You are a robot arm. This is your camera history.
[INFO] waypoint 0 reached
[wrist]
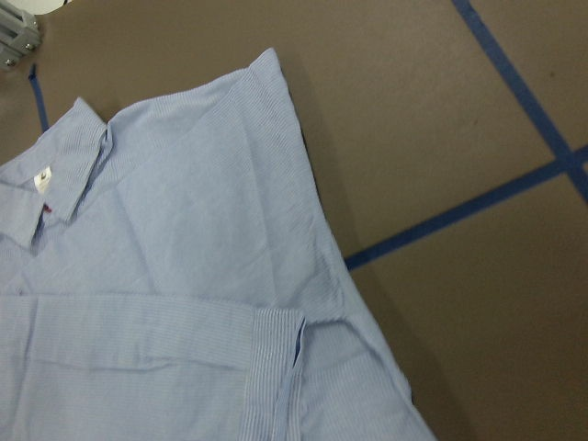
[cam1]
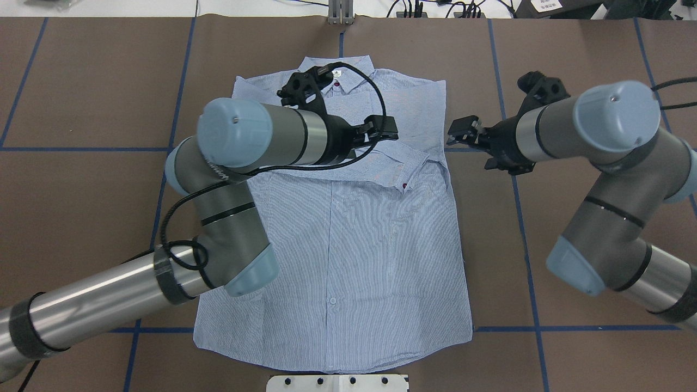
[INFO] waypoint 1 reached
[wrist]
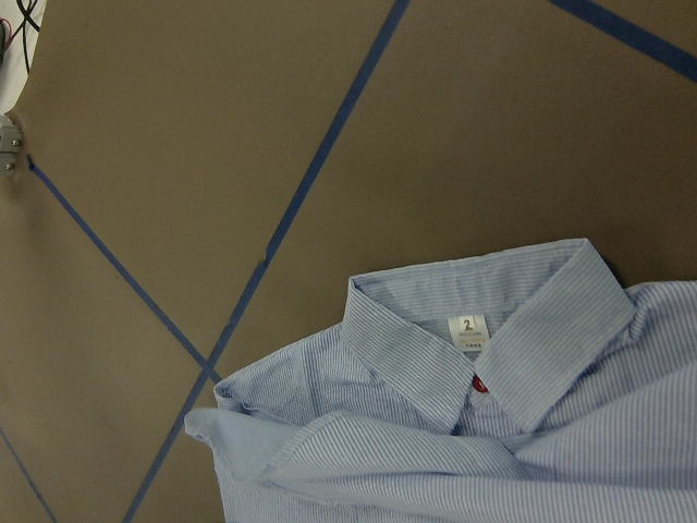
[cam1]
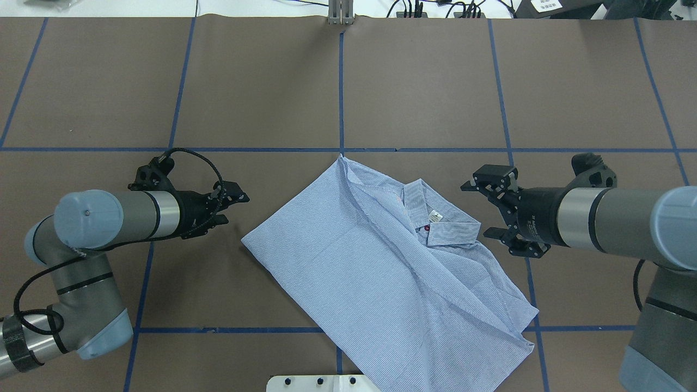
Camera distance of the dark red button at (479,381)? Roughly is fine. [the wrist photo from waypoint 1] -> 0.33 meters
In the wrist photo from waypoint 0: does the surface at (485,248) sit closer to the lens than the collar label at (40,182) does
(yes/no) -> Yes
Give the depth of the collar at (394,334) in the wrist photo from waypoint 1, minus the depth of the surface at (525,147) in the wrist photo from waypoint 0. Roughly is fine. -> 0.08 meters
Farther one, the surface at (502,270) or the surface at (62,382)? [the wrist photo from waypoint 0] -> The surface at (62,382)
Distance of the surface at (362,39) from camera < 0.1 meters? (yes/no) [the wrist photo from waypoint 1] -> No
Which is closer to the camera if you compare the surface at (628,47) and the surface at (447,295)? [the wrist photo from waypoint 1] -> The surface at (628,47)
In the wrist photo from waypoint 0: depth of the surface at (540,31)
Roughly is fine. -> 0.28 meters
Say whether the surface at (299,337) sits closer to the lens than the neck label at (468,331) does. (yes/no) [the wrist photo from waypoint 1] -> No
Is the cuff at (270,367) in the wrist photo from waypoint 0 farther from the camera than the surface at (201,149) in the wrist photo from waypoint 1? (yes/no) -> No
